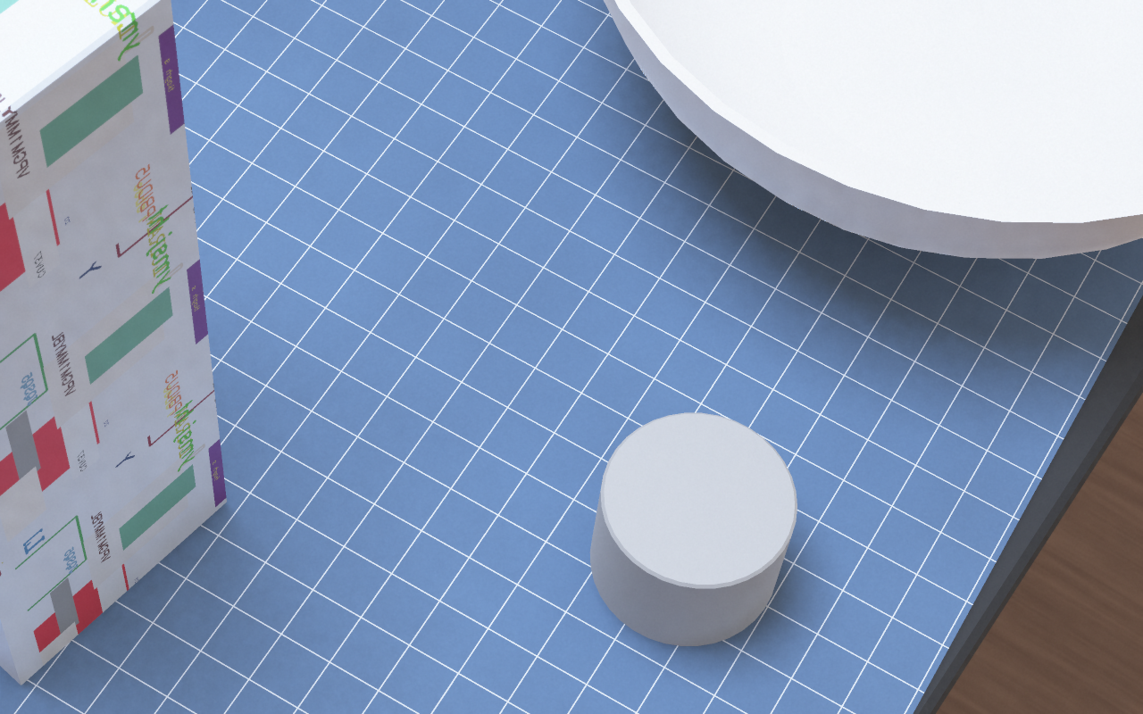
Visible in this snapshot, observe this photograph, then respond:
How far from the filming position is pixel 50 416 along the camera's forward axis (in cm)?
44.5

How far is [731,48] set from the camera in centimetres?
60.3

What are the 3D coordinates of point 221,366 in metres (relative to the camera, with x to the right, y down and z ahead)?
(-0.079, 0.002, 0.555)

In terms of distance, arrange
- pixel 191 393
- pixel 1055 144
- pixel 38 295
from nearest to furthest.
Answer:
1. pixel 38 295
2. pixel 191 393
3. pixel 1055 144

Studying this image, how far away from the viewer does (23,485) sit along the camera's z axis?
45.4cm

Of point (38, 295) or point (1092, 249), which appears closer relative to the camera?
point (38, 295)

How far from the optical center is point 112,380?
45.6 centimetres

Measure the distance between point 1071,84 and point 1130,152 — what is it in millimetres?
27

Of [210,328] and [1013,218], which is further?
[210,328]

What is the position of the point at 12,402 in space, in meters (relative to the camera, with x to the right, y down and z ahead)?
(-0.098, 0.008, 0.430)

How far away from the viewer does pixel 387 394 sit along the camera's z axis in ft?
1.820

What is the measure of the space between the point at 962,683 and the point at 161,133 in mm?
929

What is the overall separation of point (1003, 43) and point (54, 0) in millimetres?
300

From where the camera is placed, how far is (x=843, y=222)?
53.4cm

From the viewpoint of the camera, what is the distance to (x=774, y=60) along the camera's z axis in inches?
23.82

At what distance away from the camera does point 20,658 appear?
1.651 feet

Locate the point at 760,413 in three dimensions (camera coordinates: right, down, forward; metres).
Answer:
(0.043, 0.013, 0.559)

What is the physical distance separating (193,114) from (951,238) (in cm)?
18.8

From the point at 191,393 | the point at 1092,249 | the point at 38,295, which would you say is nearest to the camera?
the point at 38,295

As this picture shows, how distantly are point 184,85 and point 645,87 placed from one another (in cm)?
11.3

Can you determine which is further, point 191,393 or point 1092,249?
point 1092,249

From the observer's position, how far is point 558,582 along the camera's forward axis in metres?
0.534

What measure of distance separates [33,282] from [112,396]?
2.14 inches
